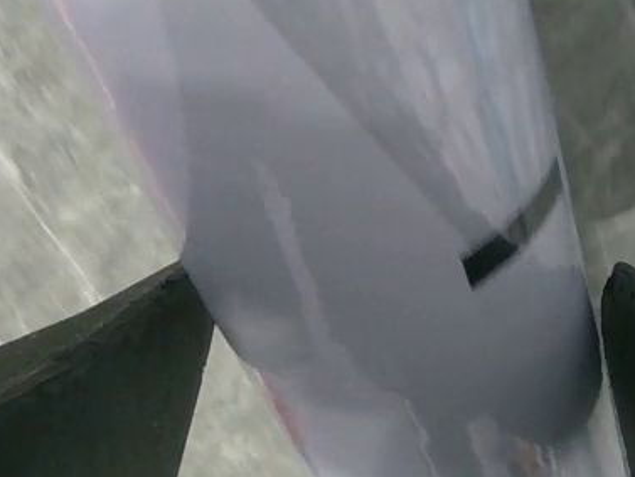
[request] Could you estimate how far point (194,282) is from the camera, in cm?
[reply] About 13.3 cm
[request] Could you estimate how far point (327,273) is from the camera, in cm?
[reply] About 11.4 cm
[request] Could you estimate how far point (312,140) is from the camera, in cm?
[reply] About 10.2 cm
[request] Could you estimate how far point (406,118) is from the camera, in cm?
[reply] About 10.1 cm
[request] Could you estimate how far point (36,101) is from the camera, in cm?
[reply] About 17.1 cm
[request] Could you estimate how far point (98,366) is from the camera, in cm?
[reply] About 10.5 cm
